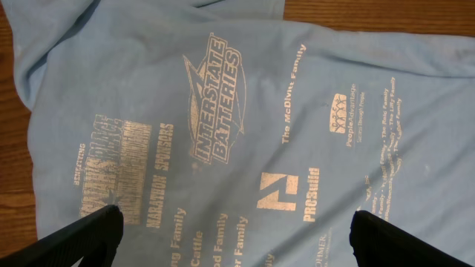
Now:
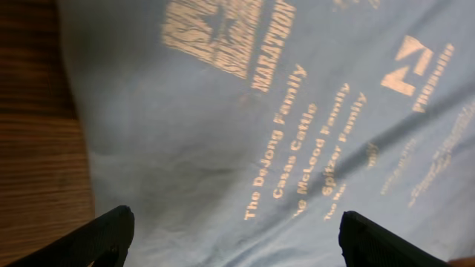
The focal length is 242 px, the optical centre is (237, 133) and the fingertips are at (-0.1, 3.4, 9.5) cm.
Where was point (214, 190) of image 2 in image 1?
out of view
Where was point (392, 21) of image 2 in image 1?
[246, 167]
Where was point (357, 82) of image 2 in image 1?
[233, 210]
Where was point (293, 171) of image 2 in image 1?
out of view
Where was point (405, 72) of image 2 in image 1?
[277, 195]
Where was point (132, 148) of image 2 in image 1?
out of view
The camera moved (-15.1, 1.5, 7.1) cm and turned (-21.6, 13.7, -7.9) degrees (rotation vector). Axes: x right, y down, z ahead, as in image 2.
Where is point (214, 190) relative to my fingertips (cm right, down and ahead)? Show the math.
Match in image 1: out of view, so can't triangulate
Depth by eye: about 16.2 cm
Right of the camera = (x - centre x) * depth / focal length = (214 - 237) * 16.2 / 242 = -1.5 cm
Down from the camera = (y - centre y) * depth / focal length = (190 - 133) * 16.2 / 242 = 3.8 cm
Offset = (right, down, depth) - fingertips = (-1.5, 3.8, 16.2) - (-0.1, 3.4, 9.5) = (-1.4, 0.4, 6.7) cm
Would the fingertips close on that exact spot? no
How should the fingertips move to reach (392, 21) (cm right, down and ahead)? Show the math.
Match in image 1: (246, 167)
Lens distortion: small
With the camera's turn undone = (246, 167) rotated by (21.6, -13.7, 7.9) degrees = (188, 71)
Disparity in x = 188 - 392 = -204 px
Pixels from centre = 188 - 237 = -49 px
Depth = (focal length * move right - pixels from centre * move ahead) / disparity = (242 * (-15.1) - (-49) * 7.1) / (-204) = (-3654.2 - (-347.9)) / (-204) = -3306.3 / (-204) = 16.2 cm
Right of the camera: about 10.5 cm
Down from the camera: about -7.6 cm
Offset = (right, down, depth) - fingertips = (10.5, -7.6, 16.2) - (-0.1, 3.4, 9.5) = (10.6, -11.0, 6.7) cm
Would the fingertips close on that exact spot? no
